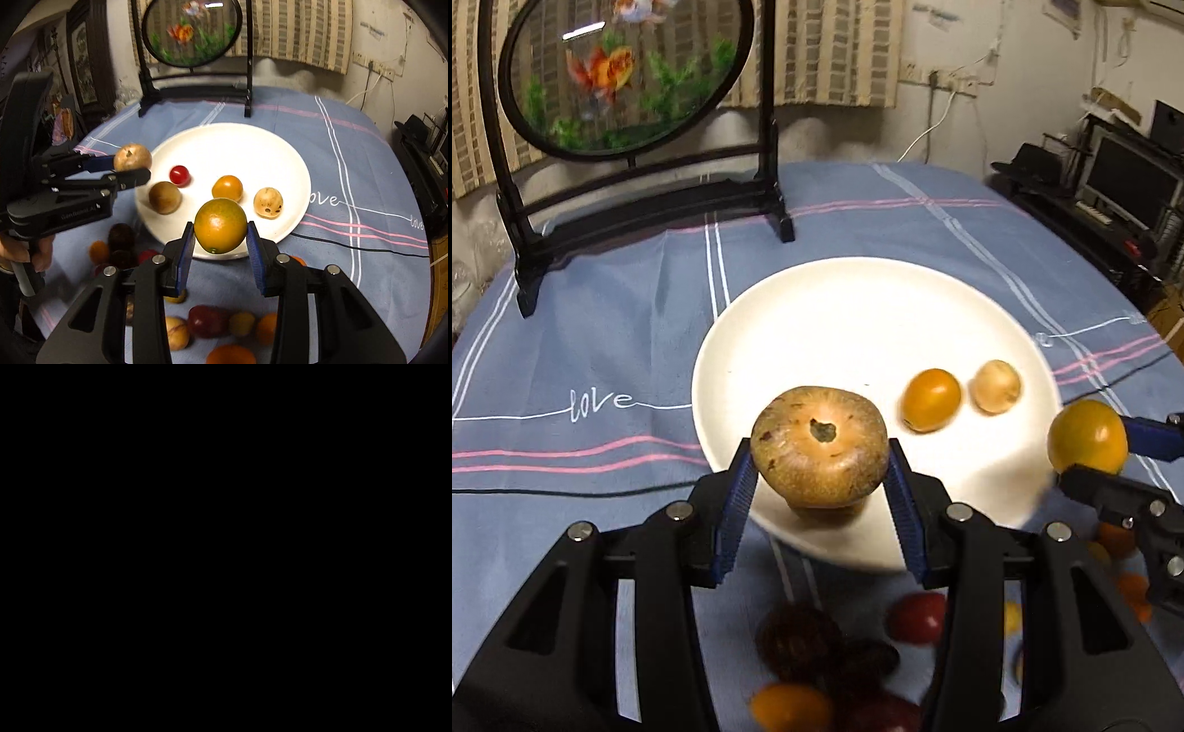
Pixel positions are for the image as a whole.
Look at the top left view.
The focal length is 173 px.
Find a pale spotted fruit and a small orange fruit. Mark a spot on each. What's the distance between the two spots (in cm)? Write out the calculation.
Pale spotted fruit: at (268, 202), depth ≈ 19.7 cm
Small orange fruit: at (228, 188), depth ≈ 21.3 cm
Difference in the image plane ≈ 5.0 cm
Depth difference = 21.3 − 19.7 = 1.6 cm
Total distance = √(difference in the image plane² + depth difference²) = √(5.0² + 1.6²) = 5.2 cm
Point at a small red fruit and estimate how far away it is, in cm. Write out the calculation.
Position in the image: (180, 175)
Edge pixels: (174, 166), (185, 186)
Size in pixels = √((185 − 174)² + (186 − 166)²) = 23 px
Physical size ≈ 3.4 cm
Distance from the camera = focal length × physical size ÷ size in pixels = 173 × 3.4 ÷ 23 = 25.6 cm
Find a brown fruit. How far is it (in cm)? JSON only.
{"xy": [164, 197], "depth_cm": 21.4}
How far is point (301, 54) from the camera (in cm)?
68.6
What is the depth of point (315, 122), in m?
0.371
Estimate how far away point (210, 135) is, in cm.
32.4
